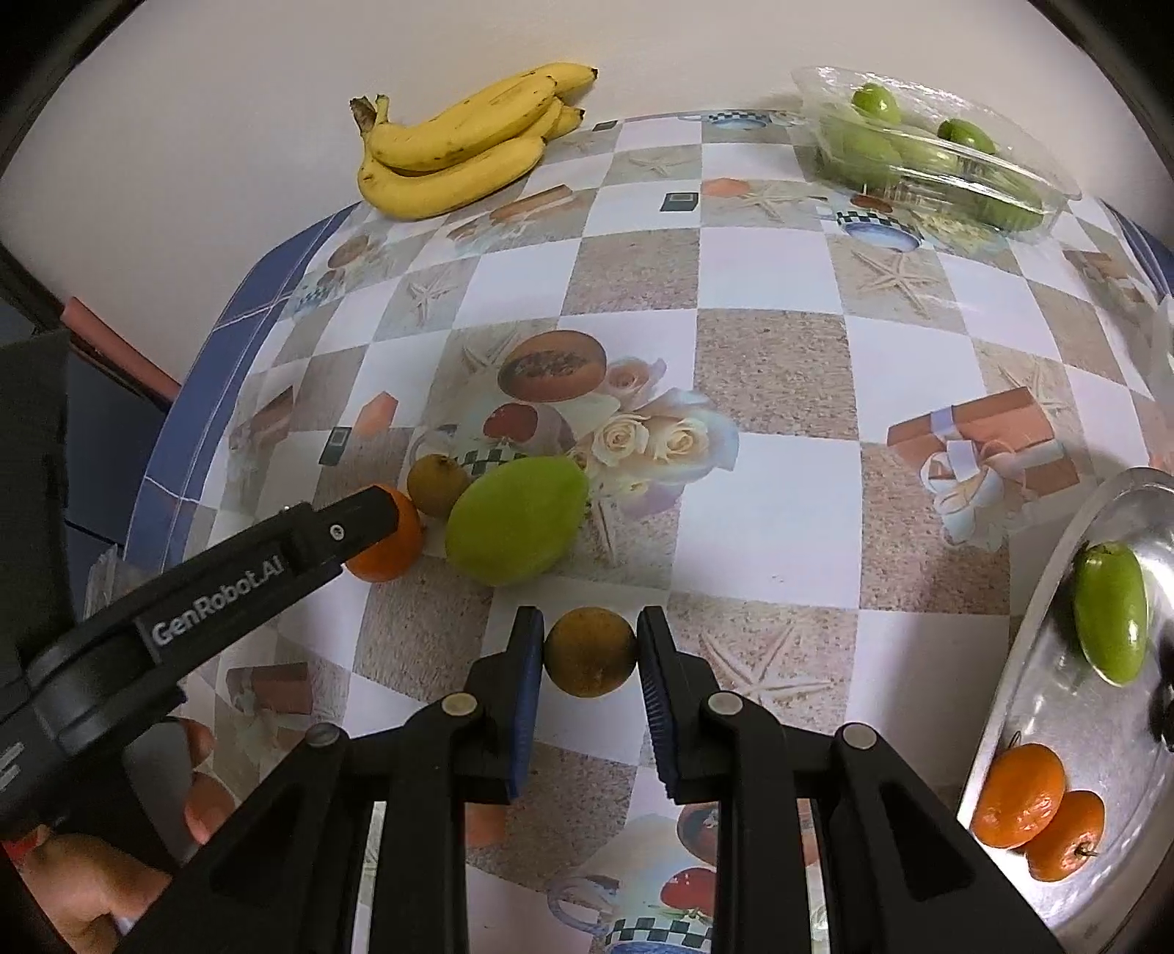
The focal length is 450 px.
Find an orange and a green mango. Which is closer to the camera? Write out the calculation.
Orange: pixel (389, 558), depth ≈ 16.4 cm
Green mango: pixel (519, 518), depth ≈ 14.2 cm
Compare the depths: 14.2 < 16.4
Closer to the camera: green mango
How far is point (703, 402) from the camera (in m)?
0.17
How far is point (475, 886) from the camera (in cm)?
12.7
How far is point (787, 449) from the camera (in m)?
0.15
